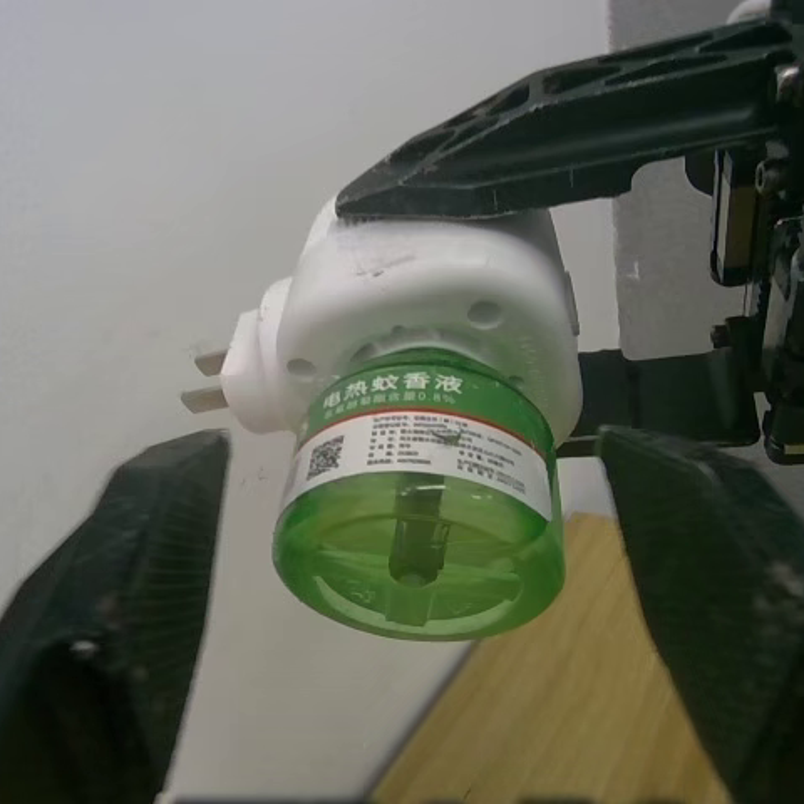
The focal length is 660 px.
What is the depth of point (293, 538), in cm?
9.2
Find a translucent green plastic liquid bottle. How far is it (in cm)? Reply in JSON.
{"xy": [421, 520], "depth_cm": 8.5}
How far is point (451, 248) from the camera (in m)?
0.097
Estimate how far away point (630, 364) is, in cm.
14.0
